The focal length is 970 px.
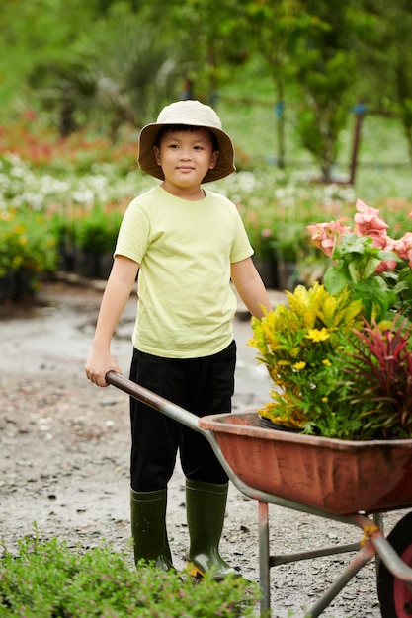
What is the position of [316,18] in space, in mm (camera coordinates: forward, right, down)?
(16031, 1831, -4816)

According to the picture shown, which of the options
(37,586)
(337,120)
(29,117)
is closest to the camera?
(37,586)

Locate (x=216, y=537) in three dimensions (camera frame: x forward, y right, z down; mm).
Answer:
(3330, 37, 786)

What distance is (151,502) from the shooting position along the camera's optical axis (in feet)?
10.5

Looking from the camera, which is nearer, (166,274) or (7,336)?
(166,274)

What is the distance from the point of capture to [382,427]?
2.36 meters

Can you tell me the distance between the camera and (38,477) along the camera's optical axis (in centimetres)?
466

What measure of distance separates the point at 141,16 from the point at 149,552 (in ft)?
79.2

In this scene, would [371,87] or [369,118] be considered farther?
[369,118]

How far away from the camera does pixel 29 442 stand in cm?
523

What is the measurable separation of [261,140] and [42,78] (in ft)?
19.0

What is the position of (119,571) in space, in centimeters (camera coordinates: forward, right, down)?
(254, -23, 69)

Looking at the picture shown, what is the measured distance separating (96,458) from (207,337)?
201 centimetres

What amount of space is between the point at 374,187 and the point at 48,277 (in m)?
7.72

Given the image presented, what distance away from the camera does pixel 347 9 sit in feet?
56.3

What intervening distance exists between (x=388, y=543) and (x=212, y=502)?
1.06 metres

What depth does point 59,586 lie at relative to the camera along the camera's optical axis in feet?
8.04

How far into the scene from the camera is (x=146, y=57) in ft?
70.7

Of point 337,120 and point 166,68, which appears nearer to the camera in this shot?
point 337,120

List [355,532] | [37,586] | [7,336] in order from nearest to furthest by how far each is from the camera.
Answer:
[37,586], [355,532], [7,336]

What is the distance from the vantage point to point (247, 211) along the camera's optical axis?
10914mm

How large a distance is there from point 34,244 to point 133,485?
7.15 metres

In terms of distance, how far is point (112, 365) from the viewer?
2.97 m
